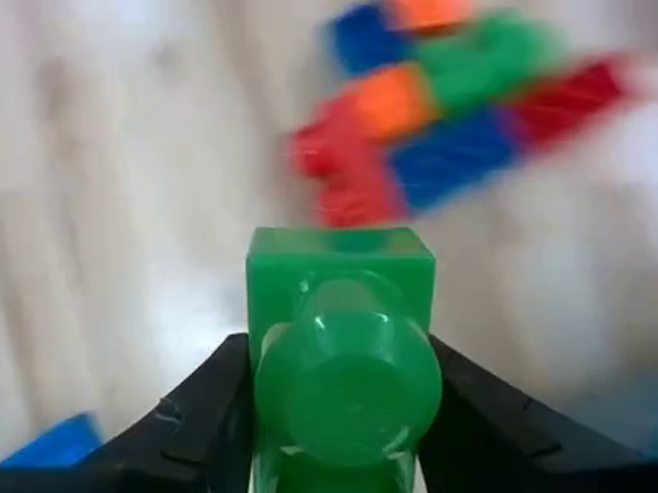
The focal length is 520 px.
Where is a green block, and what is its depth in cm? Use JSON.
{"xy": [341, 373], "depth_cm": 7.0}
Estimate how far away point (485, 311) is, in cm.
26.6
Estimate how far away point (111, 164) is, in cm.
28.2
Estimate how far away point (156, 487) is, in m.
0.045
